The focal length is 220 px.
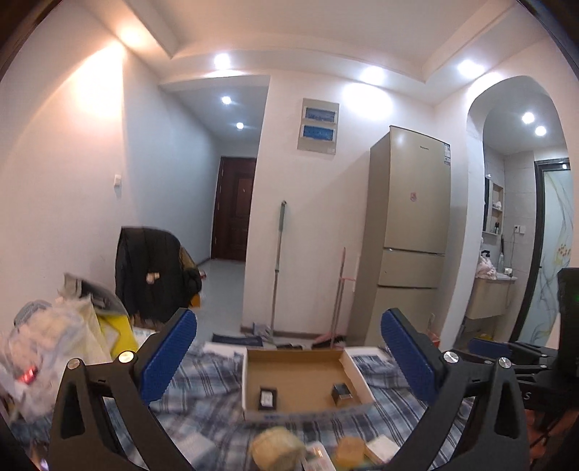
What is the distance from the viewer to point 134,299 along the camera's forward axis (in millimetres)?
1255

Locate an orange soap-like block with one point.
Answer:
(349, 449)

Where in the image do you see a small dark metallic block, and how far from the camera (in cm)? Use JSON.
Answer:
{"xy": [342, 393], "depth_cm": 34.7}

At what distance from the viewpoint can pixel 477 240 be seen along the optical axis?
1.350 m

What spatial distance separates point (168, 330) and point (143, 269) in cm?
151.5

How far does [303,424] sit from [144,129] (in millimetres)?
2526

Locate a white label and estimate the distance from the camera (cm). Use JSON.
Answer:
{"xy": [267, 397], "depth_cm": 33.5}

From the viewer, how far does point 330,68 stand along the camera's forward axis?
1500mm

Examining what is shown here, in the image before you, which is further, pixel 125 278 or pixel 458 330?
pixel 458 330

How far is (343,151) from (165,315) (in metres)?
1.859

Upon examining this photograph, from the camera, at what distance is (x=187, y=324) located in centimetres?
9.3

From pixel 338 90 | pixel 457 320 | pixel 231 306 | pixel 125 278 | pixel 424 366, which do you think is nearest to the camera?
pixel 424 366

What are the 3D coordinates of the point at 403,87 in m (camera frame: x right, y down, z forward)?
(1.079, -1.489, 1.506)

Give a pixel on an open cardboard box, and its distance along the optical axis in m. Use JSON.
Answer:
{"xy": [293, 366], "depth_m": 0.460}

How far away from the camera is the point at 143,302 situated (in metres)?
1.264

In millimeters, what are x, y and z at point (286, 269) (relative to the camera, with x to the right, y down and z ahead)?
(-24, 201, 1810)

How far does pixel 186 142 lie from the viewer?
2.697 metres

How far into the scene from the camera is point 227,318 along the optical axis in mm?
2089

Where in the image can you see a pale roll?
(277, 449)

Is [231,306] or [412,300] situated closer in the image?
[412,300]

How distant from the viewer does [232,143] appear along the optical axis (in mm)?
4109

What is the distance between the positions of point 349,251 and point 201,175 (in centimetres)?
286.4
